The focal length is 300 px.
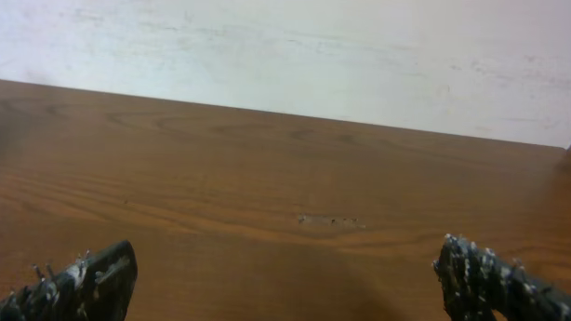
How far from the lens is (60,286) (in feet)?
0.223

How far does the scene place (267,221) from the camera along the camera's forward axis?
0.347 meters

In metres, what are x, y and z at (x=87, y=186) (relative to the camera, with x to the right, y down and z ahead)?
(-0.243, 0.032, 0.364)

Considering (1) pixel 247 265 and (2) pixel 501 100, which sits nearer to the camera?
(1) pixel 247 265

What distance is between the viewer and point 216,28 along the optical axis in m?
0.518

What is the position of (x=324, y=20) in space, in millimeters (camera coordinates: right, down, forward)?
(64, -231, 501)

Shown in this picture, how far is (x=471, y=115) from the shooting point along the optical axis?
56.9 cm

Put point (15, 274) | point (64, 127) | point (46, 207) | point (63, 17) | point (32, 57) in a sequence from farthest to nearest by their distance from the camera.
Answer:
point (32, 57) > point (63, 17) > point (64, 127) > point (46, 207) > point (15, 274)

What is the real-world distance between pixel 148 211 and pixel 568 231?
521 millimetres

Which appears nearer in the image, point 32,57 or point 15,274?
point 15,274

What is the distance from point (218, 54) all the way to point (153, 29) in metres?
0.119

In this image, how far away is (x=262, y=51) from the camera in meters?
0.532

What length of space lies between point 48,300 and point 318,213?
1.047ft

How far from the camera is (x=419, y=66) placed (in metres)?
0.529

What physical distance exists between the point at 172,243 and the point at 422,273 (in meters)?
0.258

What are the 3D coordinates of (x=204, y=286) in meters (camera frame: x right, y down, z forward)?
(-0.073, 0.113, 0.270)

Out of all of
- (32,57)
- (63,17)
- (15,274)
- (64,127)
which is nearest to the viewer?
(15,274)

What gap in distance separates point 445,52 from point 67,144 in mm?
621

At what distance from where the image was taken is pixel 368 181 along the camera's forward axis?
17.19 inches

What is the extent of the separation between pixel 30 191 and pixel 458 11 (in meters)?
0.653

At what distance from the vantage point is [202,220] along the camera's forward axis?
0.336 m

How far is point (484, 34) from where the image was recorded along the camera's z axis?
1.632 feet

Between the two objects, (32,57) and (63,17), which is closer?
(63,17)
